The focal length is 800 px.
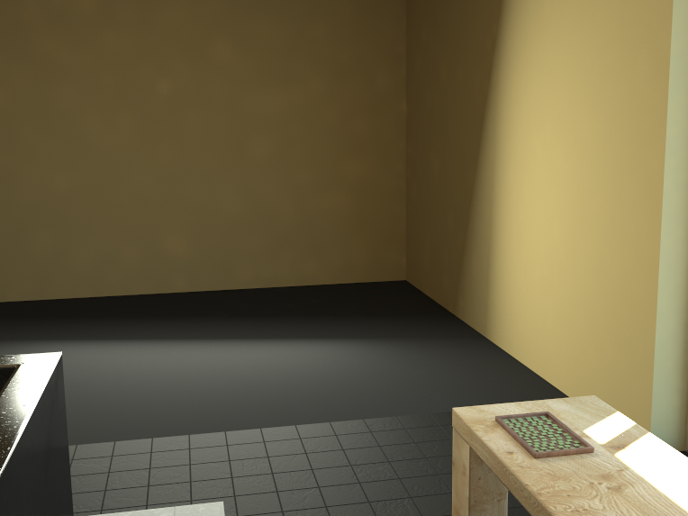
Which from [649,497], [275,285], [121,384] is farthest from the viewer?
[275,285]

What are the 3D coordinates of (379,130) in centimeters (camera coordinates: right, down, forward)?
(29, -103, 640)

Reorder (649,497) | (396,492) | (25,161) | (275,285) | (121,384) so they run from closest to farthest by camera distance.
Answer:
(649,497), (396,492), (121,384), (25,161), (275,285)

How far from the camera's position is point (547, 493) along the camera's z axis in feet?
6.72

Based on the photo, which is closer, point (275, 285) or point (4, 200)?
point (4, 200)

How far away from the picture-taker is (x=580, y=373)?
375 cm

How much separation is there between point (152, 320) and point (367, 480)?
2.84 m

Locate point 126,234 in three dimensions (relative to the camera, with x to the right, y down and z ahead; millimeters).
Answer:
(-1672, -181, 6149)

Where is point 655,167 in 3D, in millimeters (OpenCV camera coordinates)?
(1203, -348, 3075)

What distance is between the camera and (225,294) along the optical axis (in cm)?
620

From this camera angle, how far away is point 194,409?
3.79 metres

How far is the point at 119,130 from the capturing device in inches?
237

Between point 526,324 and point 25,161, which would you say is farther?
point 25,161

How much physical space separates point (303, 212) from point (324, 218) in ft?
0.60

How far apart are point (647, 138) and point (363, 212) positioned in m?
3.53

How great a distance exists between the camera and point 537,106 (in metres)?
4.06

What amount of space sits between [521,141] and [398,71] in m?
2.32

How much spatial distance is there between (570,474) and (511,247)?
2.42 m

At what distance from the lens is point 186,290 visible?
6.32 m

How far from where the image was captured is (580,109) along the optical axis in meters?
3.63

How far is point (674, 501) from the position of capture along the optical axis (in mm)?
1997

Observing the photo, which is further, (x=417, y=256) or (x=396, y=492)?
(x=417, y=256)

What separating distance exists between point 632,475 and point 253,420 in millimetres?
1908
